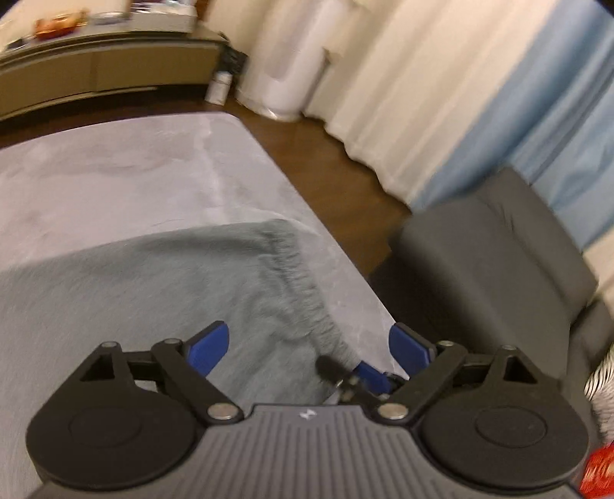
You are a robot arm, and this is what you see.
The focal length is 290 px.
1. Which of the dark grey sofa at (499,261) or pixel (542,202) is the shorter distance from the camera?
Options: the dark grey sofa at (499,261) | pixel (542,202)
the dark grey sofa at (499,261)
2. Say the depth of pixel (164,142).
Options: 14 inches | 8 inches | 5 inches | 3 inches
14 inches
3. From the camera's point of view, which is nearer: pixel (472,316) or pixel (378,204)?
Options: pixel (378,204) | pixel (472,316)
pixel (472,316)
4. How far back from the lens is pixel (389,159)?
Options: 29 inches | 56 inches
56 inches
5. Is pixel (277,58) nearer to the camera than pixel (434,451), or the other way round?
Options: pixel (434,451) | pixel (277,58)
pixel (434,451)
